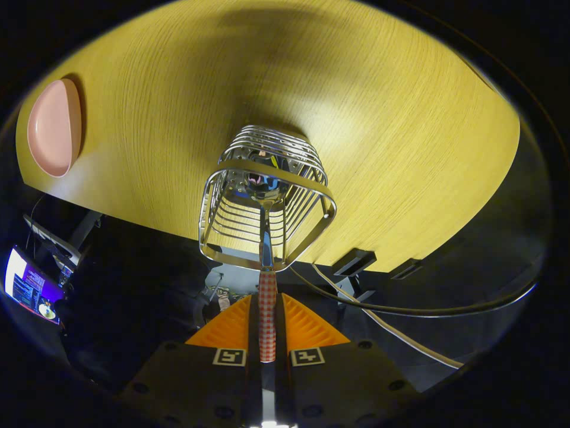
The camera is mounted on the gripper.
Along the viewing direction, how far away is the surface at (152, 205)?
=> 10.1 inches
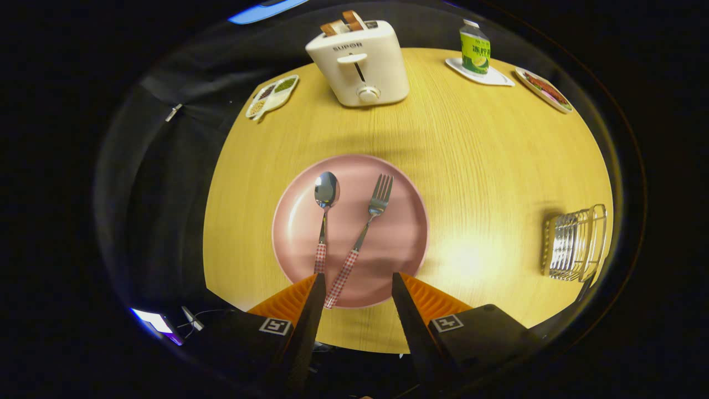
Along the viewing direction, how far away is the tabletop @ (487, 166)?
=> 7.9 inches
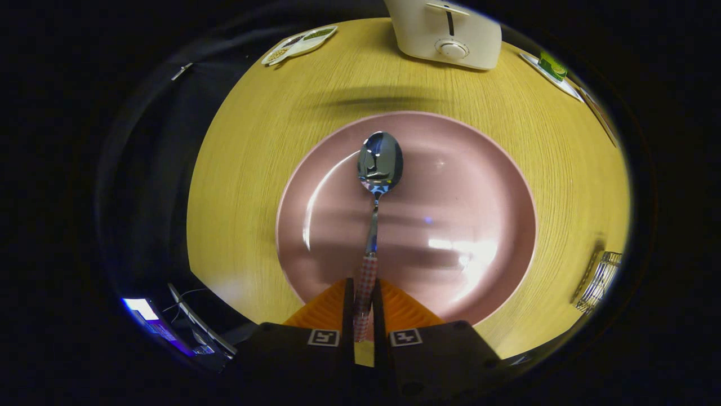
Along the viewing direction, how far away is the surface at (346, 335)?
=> 2.7 inches
